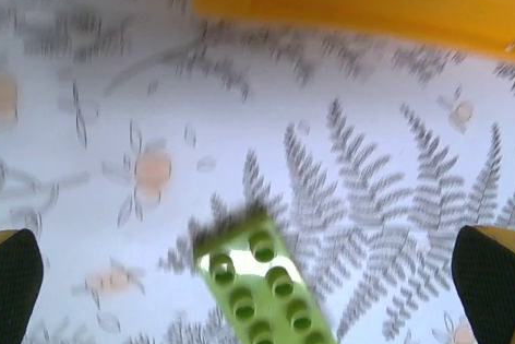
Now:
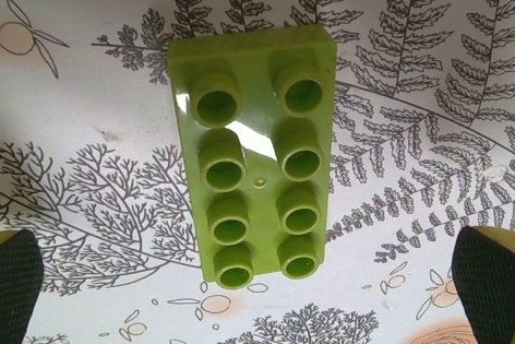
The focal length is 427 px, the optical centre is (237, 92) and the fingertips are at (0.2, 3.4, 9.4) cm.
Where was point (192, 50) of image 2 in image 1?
[205, 250]
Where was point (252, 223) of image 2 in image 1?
[277, 336]
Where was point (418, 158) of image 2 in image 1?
[366, 257]
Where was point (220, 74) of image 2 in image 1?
[222, 257]
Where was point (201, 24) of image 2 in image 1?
[205, 236]
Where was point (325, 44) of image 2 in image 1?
[267, 221]
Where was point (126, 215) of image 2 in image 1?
out of view
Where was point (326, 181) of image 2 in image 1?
[308, 295]
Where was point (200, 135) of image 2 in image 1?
[225, 295]
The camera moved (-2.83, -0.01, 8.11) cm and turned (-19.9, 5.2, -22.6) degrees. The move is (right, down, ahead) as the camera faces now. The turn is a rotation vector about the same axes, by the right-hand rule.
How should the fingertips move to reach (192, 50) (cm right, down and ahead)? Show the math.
Match in image 1: (205, 250)
Lens distortion: small
Without the rotation = (205, 250) rotated by (19.9, -5.2, 22.6) degrees = (141, 69)
Shift in x = 141 − 192 = -51 px
Pixels from centre = 141 − 237 = -96 px
Depth = (focal length × move right − pixels from centre × move ahead) ÷ shift = (427 × (-2.83) − (-96) × 8.11) ÷ (-51) = (-1208.41 − (-778.56)) ÷ (-51) = -429.85 ÷ (-51) = 8.4 cm
Right of the camera = (x − centre x) × depth ÷ focal length = (192 − 237) × 8.4 ÷ 427 = -0.9 cm
Down from the camera = (y − centre y) × depth ÷ focal length = (50 − 92) × 8.4 ÷ 427 = -0.8 cm
From the fingertips = (right, down, depth) − fingertips = (-0.9, -0.8, 8.4) − (0.2, 3.4, 9.4) = (-1.1, -4.2, -1.0) cm
Between the fingers? no
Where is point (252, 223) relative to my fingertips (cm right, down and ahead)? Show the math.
Match in image 1: (277, 336)
Lens distortion: small
Without the rotation = (277, 336) rotated by (19.9, -5.2, 22.6) degrees = (178, 160)
Shift in x = 178 − 252 = -74 px
Pixels from centre = 178 − 237 = -59 px
Depth = (focal length × move right − pixels from centre × move ahead) ÷ shift = (427 × (-2.83) − (-59) × 8.11) ÷ (-74) = (-1208.41 − (-478.49)) ÷ (-74) = -729.92 ÷ (-74) = 9.9 cm
Right of the camera = (x − centre x) × depth ÷ focal length = (252 − 237) × 9.9 ÷ 427 = 0.3 cm
Down from the camera = (y − centre y) × depth ÷ focal length = (223 − 92) × 9.9 ÷ 427 = 3.0 cm
From the fingertips = (right, down, depth) − fingertips = (0.3, 3.0, 9.9) − (0.2, 3.4, 9.4) = (0.1, -0.4, 0.5) cm
Between the fingers? maybe
